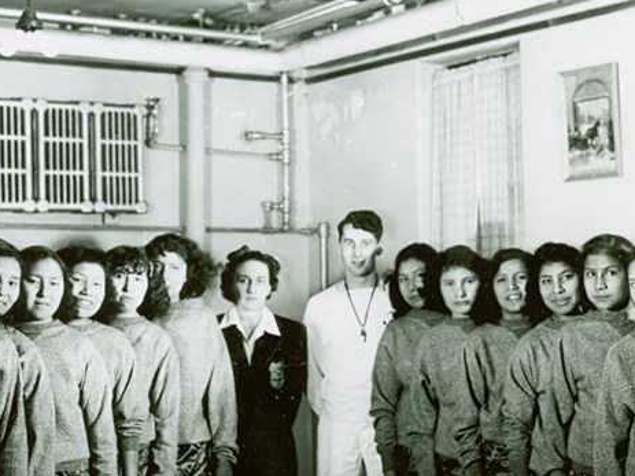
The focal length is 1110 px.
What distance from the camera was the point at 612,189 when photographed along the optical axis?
5.04m

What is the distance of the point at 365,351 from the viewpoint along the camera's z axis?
4.51 meters

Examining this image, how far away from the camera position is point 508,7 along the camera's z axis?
499cm

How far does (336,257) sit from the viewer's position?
6723 millimetres

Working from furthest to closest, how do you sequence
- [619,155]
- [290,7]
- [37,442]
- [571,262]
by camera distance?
[290,7] → [619,155] → [571,262] → [37,442]

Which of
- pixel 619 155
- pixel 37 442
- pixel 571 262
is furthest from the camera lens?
pixel 619 155

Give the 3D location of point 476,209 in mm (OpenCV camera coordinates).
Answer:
(841, -149, 5937)

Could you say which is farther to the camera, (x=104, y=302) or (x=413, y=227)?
(x=413, y=227)

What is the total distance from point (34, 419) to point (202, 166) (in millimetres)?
3347

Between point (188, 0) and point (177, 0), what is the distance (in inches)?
2.2

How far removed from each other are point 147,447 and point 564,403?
4.75 feet

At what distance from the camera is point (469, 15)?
5148 millimetres

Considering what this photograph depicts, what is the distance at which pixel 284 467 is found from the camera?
16.6 feet

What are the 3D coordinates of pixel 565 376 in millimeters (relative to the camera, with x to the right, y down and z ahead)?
(830, 464, 3713)

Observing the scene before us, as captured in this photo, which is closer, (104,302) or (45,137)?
(104,302)

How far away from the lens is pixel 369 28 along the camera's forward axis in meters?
5.74

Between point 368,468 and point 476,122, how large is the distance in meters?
2.25

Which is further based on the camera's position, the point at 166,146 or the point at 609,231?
the point at 166,146

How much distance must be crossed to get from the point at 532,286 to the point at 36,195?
299 cm

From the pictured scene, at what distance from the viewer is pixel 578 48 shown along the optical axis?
5.21 metres

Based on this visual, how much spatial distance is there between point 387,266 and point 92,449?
3109 millimetres

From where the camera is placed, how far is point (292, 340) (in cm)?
480

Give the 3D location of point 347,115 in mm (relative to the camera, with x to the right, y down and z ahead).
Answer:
(176, -710, 6600)
